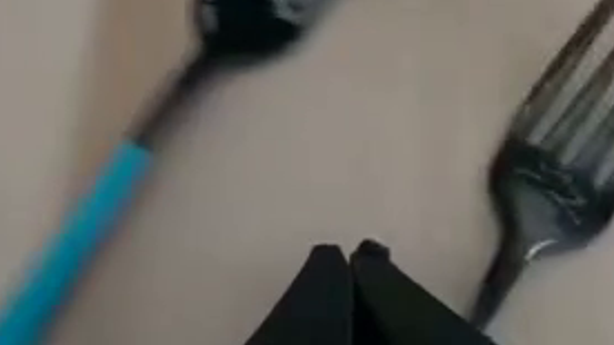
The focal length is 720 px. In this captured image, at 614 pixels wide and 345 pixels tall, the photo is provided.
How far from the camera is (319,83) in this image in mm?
123

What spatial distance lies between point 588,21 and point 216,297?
0.082 m

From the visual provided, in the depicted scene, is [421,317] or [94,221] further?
[94,221]

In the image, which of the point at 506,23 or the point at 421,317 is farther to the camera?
the point at 506,23

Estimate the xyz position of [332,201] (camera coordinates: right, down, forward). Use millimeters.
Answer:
(4, 5, 115)

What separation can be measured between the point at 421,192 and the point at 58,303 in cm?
5.9

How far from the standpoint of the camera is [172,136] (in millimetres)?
118

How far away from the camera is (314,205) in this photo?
11.5 centimetres

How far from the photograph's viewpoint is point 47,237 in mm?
109

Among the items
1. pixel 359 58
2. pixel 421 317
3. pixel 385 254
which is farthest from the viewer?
pixel 359 58

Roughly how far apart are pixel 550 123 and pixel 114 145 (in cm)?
7.3

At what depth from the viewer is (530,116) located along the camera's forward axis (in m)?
0.123

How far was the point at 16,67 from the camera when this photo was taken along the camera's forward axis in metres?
0.119

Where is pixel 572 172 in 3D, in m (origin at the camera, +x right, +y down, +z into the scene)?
(0.043, 0.000, 0.119)

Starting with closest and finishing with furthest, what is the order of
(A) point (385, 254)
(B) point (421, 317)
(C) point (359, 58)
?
(B) point (421, 317)
(A) point (385, 254)
(C) point (359, 58)

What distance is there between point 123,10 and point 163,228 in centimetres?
4.0

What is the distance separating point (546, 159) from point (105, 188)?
2.81 inches

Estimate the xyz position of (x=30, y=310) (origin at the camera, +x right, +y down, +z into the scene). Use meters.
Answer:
(-0.040, 0.020, 0.104)

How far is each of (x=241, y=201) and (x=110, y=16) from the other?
0.134ft

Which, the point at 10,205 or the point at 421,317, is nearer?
the point at 421,317

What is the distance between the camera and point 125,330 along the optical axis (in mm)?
107

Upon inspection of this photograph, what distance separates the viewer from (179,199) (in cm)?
11.4

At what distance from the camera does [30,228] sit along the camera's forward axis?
110mm
